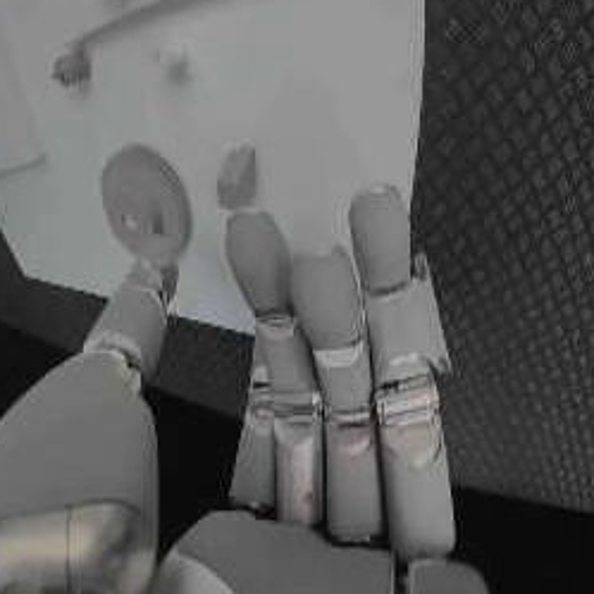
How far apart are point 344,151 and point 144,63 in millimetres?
103

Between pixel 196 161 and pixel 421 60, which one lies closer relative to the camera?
pixel 421 60

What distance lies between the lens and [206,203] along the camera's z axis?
173mm

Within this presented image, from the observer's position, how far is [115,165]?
6.43 inches

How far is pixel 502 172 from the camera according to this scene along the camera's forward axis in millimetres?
126

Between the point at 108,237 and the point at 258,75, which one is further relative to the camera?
the point at 108,237

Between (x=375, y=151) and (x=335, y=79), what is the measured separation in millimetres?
30

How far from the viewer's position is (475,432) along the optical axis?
21.3cm

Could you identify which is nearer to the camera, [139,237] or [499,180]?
[499,180]

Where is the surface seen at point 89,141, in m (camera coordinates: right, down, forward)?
(-0.125, -0.082, 0.169)

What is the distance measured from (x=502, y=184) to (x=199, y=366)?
0.790 feet

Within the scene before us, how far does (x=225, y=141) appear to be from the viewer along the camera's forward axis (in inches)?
5.98

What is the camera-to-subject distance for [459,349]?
18.4 centimetres

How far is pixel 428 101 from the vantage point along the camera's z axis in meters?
0.122

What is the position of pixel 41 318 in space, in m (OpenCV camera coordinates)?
(-0.337, 0.018, 0.346)

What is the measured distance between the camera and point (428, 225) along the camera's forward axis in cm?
15.3

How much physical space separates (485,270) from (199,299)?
6.82 inches

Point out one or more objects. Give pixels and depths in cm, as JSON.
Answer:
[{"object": "disc", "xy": [141, 194], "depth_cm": 16.5}]
